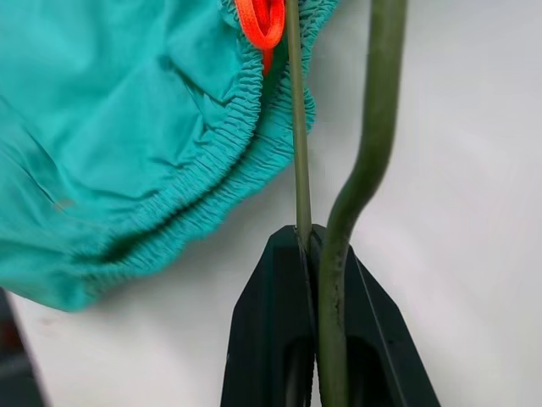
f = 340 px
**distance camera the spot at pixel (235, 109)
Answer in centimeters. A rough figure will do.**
11 centimeters

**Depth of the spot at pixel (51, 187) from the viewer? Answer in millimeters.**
127 millimeters

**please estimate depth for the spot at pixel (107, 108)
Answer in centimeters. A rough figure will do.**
13 centimeters

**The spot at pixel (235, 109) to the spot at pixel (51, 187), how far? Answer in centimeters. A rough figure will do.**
8 centimeters

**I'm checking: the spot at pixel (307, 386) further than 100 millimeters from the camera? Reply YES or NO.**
NO

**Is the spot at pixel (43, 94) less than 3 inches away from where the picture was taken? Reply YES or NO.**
NO

